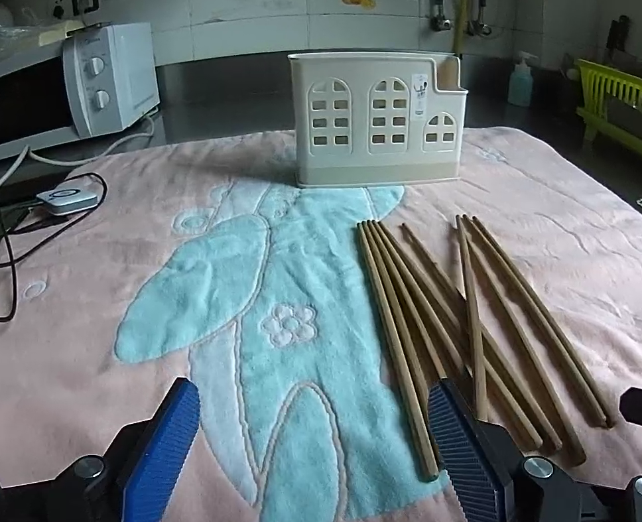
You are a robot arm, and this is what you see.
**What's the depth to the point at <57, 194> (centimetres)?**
Approximately 42.1 cm.

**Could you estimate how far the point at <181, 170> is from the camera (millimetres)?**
Approximately 521 mm.

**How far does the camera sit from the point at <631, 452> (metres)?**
Approximately 0.159 m.

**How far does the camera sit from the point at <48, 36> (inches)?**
Approximately 27.0 in.

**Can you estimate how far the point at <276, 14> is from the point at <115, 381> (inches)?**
Approximately 43.3 in.

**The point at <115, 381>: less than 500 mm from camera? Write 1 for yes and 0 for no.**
1

